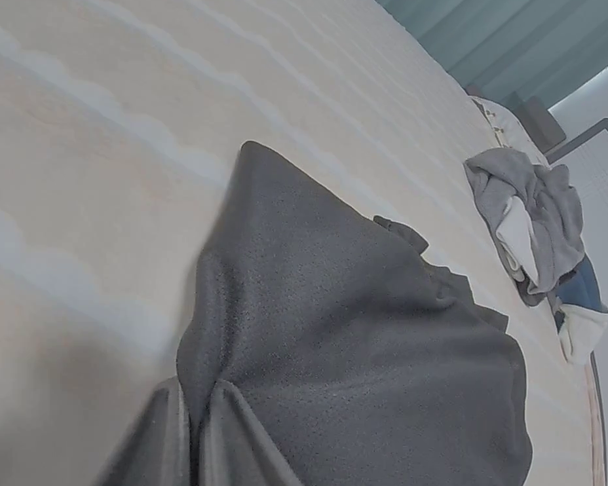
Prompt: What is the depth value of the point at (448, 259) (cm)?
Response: Around 31.4 centimetres

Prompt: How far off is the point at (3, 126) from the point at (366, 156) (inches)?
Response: Around 9.8 inches

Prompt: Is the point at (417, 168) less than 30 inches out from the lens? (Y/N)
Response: Y

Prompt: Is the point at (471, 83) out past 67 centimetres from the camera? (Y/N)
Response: Y

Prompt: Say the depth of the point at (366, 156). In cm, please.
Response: Around 27.8 centimetres

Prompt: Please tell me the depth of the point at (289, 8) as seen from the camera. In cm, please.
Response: Around 33.6 centimetres

